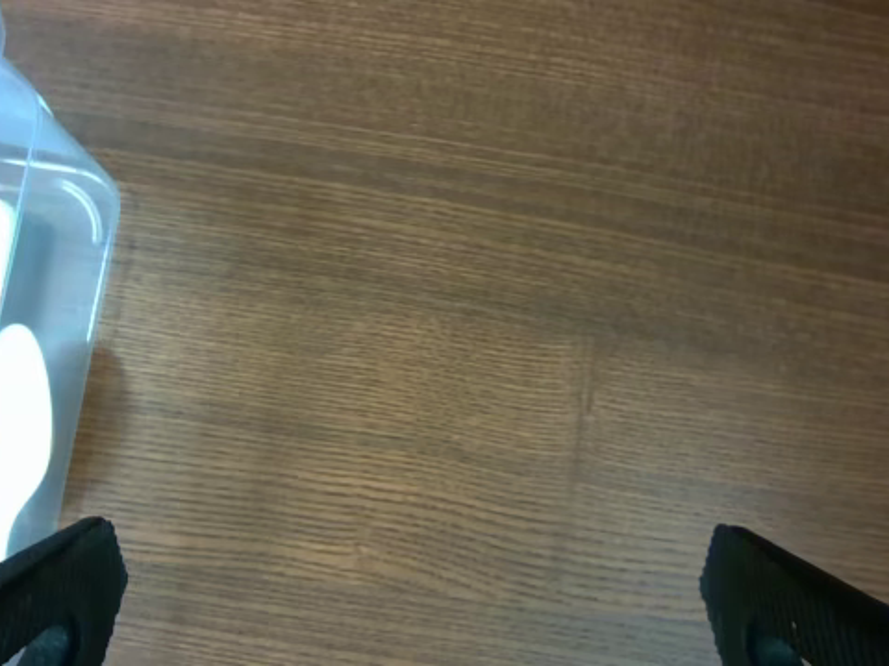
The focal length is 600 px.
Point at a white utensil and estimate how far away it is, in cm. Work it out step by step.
Location: (15, 419)
Endpoints: (13, 326), (13, 522)
Span in the image = 522 - 326 = 196 px
Real span ≈ 6.6 cm
Distance from the camera = focal length × real span / span in the image = 600 × 6.6 / 196 = 20.2 cm
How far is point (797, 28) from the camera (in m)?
0.257
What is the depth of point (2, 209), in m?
0.217
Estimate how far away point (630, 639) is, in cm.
21.8
